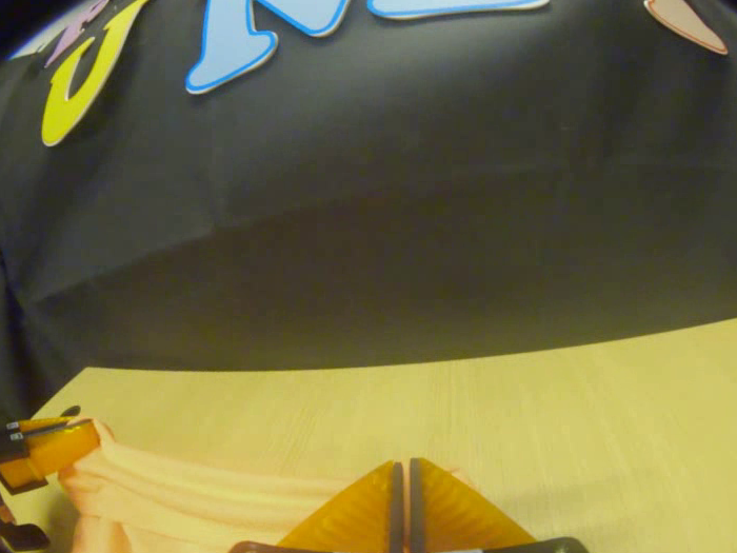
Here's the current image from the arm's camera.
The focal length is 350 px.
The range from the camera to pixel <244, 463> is 21 centimetres.
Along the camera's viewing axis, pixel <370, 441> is 22 centimetres out.
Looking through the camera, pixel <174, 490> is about 17 centimetres away.
